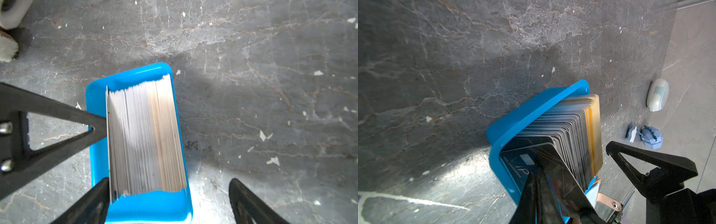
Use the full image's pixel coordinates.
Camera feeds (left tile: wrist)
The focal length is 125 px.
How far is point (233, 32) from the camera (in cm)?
14.2
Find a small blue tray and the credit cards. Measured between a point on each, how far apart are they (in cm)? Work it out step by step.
Small blue tray: pixel (147, 209), depth ~ 11.9 cm
Credit cards: pixel (145, 136), depth ~ 10.5 cm
Offset across the image ~ 6.7 cm
Depth offset = 11.9 - 10.5 = 1.4 cm
Total distance = sqrt(offset across the image**2 + depth offset**2) = sqrt(6.7**2 + 1.4**2) = 6.8 cm
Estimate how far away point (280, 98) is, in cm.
12.8
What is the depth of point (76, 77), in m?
0.190
